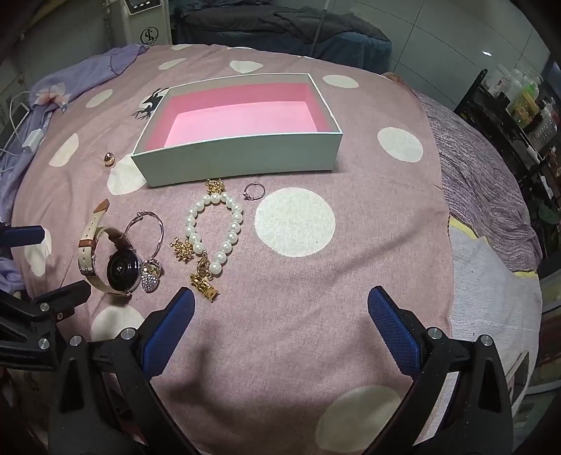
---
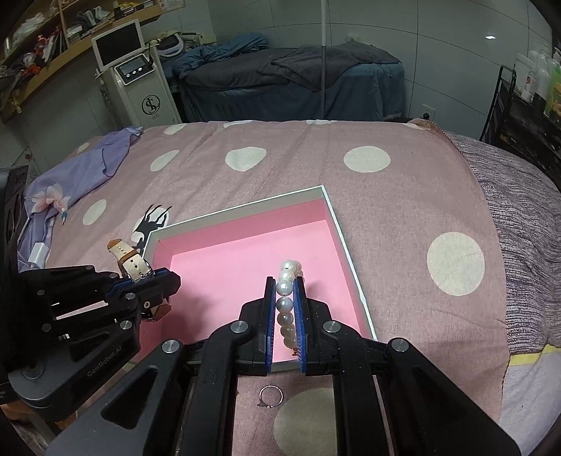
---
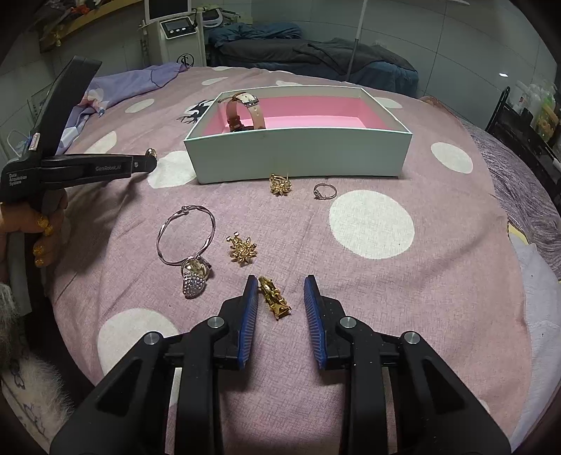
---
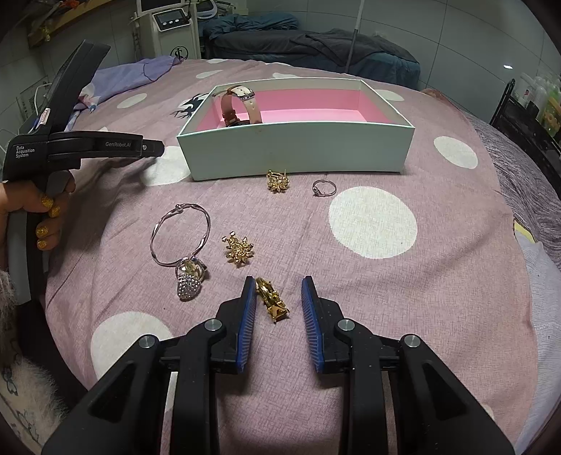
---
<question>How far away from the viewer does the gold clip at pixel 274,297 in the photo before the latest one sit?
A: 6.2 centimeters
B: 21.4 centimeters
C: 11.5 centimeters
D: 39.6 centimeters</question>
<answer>C</answer>
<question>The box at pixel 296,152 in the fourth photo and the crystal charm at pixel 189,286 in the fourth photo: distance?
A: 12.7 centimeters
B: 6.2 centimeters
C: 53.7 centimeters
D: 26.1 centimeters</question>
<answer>A</answer>
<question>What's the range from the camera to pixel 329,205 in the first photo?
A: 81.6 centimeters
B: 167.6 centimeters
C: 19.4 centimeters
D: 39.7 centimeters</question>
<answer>C</answer>
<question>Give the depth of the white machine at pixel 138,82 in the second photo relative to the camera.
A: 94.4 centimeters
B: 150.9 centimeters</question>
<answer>A</answer>
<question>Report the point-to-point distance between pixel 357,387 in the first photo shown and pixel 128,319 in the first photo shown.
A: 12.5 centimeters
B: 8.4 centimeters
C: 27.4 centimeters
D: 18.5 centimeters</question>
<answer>D</answer>
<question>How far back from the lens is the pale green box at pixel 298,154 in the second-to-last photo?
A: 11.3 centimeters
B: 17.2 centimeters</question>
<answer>B</answer>
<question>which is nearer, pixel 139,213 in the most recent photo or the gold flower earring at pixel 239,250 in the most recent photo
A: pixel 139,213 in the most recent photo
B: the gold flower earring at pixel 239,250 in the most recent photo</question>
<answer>B</answer>
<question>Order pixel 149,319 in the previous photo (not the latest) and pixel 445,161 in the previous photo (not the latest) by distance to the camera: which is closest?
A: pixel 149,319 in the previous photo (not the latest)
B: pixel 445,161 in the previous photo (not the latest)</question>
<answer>A</answer>
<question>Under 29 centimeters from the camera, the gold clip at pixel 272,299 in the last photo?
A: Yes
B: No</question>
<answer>A</answer>
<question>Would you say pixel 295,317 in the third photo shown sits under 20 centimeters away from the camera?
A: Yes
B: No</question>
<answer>A</answer>
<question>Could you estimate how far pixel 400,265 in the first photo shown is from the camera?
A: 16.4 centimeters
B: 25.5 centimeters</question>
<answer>A</answer>
